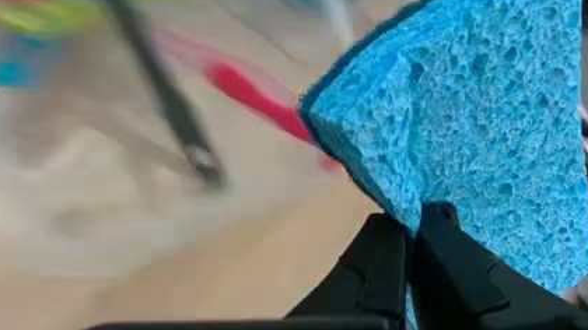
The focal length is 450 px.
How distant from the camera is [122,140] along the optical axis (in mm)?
332

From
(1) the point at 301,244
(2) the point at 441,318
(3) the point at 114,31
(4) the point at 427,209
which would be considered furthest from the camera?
(1) the point at 301,244

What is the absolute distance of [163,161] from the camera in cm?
34.3

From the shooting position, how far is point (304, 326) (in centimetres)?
3.6

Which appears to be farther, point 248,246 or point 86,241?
point 248,246

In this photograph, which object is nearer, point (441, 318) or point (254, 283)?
point (441, 318)

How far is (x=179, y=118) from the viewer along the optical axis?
302 millimetres

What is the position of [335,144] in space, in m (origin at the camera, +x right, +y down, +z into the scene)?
(0.008, -0.004, 0.084)

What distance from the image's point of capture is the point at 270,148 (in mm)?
390

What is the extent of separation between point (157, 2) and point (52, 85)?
102 mm

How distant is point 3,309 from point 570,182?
0.299m

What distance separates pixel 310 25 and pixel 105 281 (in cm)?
28.0

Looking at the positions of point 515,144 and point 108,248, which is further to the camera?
point 108,248

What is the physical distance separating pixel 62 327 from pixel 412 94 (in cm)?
28.2

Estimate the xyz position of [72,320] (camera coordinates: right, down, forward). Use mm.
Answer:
(-132, 93, 297)

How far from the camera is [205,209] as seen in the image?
0.351 meters

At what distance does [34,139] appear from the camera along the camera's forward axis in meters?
0.304

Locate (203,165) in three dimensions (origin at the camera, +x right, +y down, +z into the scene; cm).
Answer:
(-6.4, 0.0, 34.3)

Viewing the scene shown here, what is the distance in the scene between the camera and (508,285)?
0.062 metres

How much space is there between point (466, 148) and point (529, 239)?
0.125 feet

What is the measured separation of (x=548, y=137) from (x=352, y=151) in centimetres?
5.8

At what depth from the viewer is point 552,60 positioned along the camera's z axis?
9.6 centimetres

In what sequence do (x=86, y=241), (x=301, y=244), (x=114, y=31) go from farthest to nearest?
(x=301, y=244) > (x=114, y=31) > (x=86, y=241)
